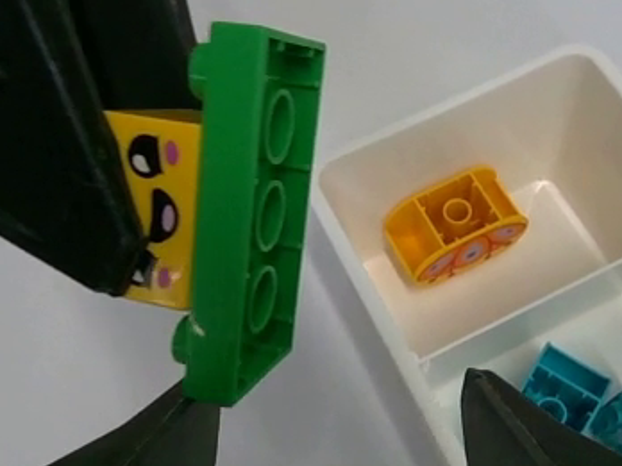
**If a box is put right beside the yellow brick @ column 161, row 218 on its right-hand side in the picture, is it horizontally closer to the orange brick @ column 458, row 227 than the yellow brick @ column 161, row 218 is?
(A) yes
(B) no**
A

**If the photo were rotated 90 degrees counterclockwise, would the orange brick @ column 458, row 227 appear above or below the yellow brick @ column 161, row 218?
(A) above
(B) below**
A

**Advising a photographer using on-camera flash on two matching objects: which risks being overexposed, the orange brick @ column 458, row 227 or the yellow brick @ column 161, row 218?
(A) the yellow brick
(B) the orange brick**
A

